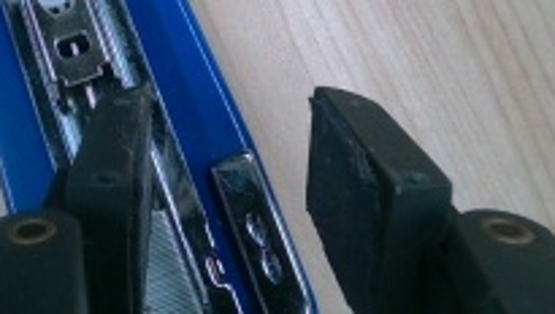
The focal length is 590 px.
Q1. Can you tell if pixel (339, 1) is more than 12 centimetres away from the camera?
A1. Yes.

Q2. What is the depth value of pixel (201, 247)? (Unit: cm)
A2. Approximately 11.4 centimetres.

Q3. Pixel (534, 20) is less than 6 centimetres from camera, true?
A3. No.

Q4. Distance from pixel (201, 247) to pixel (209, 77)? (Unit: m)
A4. Approximately 0.040 metres.

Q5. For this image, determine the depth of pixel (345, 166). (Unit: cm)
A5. Approximately 8.8 centimetres.

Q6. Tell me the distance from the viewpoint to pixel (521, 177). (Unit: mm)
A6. Approximately 150 millimetres.

